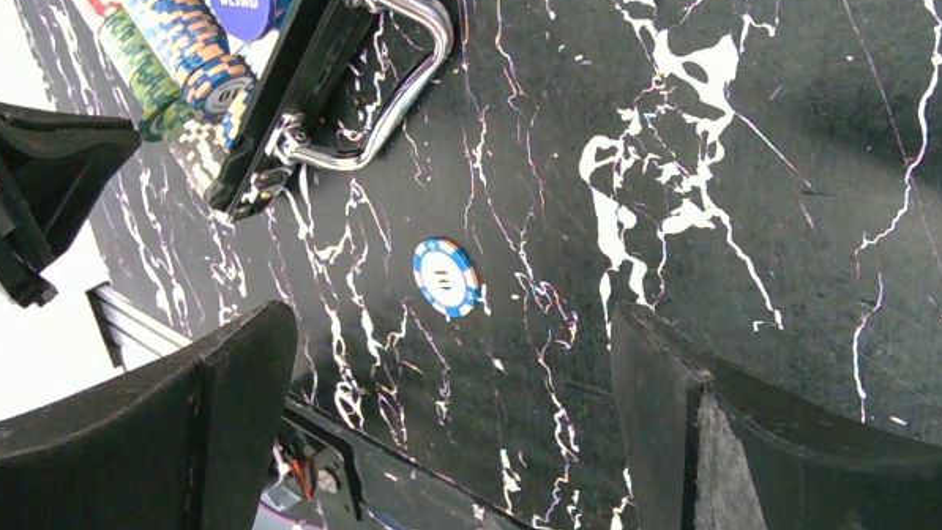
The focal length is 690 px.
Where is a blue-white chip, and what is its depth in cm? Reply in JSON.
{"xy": [442, 268], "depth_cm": 32.5}
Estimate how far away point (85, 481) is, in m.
0.071
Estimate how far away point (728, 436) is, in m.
0.077
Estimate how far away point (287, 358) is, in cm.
14.5
